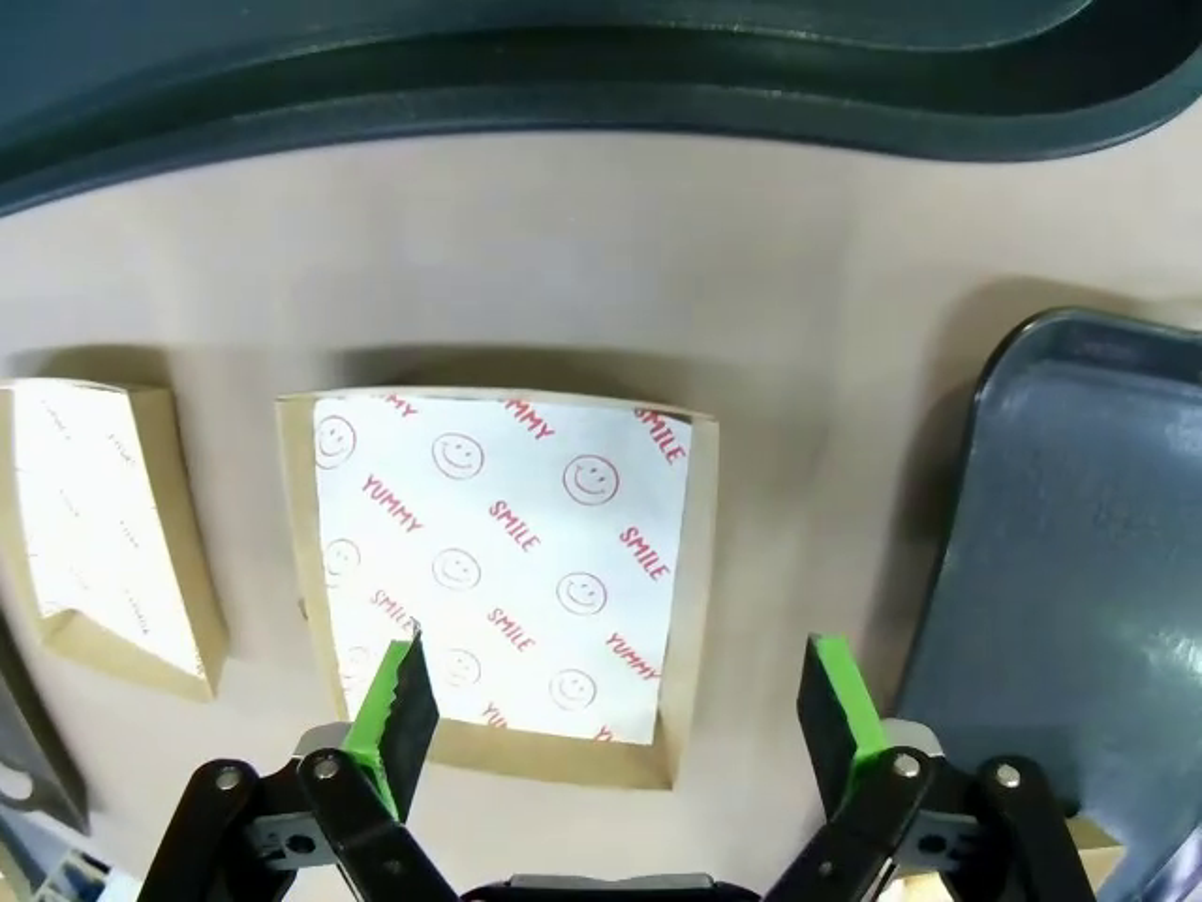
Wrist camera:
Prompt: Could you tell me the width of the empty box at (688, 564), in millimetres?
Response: My estimate is 140mm.

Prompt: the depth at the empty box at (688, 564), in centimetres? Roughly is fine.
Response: Somewhere near 22cm.

